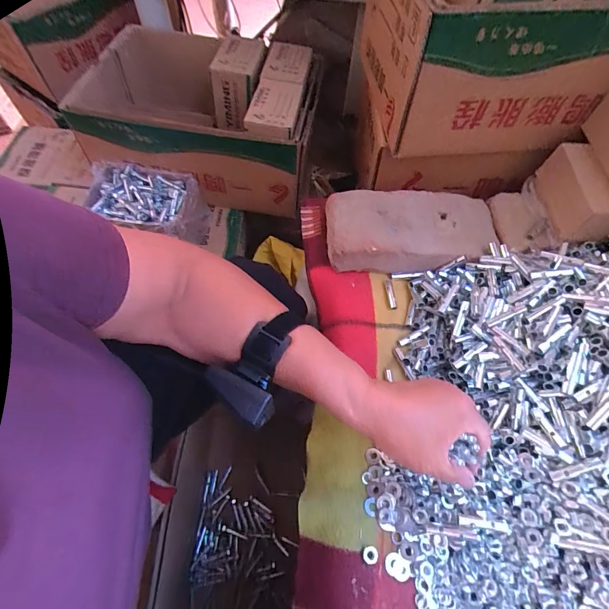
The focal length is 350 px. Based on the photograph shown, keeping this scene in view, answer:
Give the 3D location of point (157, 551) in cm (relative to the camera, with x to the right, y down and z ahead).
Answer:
(-22.5, 37.8, 54.2)

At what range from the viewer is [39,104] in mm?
891

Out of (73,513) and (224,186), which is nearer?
(73,513)

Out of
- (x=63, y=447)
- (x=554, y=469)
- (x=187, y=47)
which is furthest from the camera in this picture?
(x=187, y=47)

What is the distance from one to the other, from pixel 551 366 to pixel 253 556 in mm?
648

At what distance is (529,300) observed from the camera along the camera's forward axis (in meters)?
0.402

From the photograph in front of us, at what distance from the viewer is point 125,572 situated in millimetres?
293

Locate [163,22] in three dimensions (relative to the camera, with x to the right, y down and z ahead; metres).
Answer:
(-0.299, -0.597, 0.750)

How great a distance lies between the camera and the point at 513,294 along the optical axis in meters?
0.416

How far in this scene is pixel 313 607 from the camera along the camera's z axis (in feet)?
1.094

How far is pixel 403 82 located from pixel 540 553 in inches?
20.64

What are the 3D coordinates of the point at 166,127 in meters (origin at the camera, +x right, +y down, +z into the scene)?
(-0.230, -0.294, 0.590)

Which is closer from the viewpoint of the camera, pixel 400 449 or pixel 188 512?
pixel 400 449

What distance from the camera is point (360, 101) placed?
2.589ft

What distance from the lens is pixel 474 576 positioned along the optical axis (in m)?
0.318

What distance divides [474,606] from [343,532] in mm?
124

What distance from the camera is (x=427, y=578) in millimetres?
325

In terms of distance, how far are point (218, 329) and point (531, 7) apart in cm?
45.3

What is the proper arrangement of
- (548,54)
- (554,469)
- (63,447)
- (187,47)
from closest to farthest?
1. (63,447)
2. (554,469)
3. (548,54)
4. (187,47)

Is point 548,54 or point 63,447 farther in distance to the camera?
point 548,54

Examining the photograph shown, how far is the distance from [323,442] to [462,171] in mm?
451

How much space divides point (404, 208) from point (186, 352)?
0.347 meters

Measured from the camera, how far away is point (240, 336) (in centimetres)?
32.9
